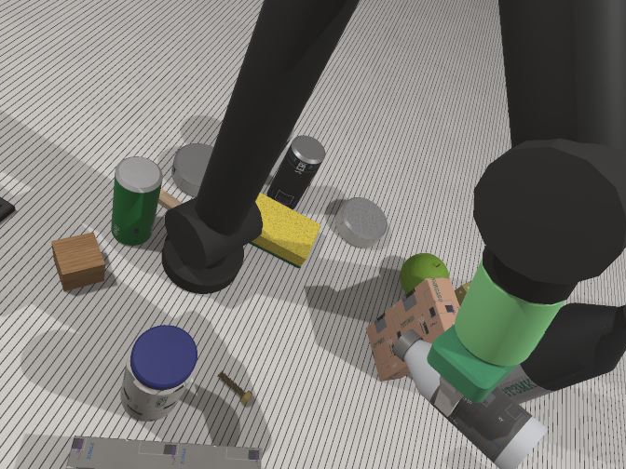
Ranking the cube at pixel (78, 261) and the can at pixel (296, 170) by distance from the camera, which comes out farther?
Answer: The farther one is the can.
The spot at pixel (179, 386) is how far from the camera?
Answer: It's 47.7 centimetres away.
Estimate the camera's range to the jar at pixel (157, 372).
Answer: Somewhere near 46.0 centimetres.
Using depth, how far is the jar at pixel (157, 372) from the cube at pixel (78, 261)?
Answer: approx 21.0 centimetres
I'd like the distance from the camera to the spot at pixel (138, 384).
Answer: Roughly 46.6 centimetres from the viewpoint.
What's the range from the camera to the spot at pixel (571, 79)?
Answer: About 23.6 centimetres.
Need to know the nearer one: the spot at pixel (154, 388) or the spot at pixel (565, 34).
Answer: The nearer one is the spot at pixel (565, 34).
